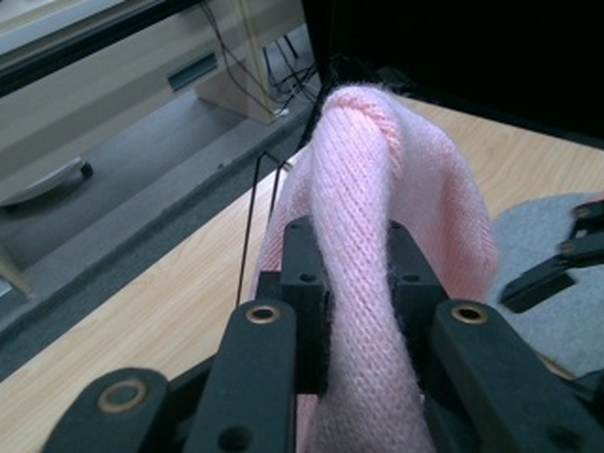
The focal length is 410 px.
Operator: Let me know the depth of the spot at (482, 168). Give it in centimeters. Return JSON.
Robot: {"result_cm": 55}
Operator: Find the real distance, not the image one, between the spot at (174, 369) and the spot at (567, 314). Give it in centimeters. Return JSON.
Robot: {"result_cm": 39}
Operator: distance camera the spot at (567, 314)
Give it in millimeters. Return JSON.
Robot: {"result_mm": 389}
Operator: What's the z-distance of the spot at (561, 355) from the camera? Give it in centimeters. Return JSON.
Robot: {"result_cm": 36}
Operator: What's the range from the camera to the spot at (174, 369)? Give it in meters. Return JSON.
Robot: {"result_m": 0.42}
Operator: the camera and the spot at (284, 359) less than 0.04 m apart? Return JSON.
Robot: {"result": false}
